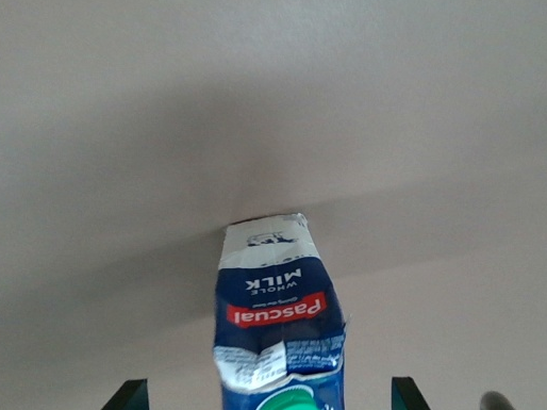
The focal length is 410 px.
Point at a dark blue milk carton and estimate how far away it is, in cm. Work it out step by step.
Pixel: (279, 339)
Endpoints: (216, 330), (344, 330)
Apparent span = 344 - 216 = 128 px
Real span ≈ 6.5 cm
Distance = focal length * real span / apparent span = 410 * 6.5 / 128 = 20.8 cm
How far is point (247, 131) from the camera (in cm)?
35.1
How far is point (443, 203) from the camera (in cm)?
39.2
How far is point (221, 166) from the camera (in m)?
0.360
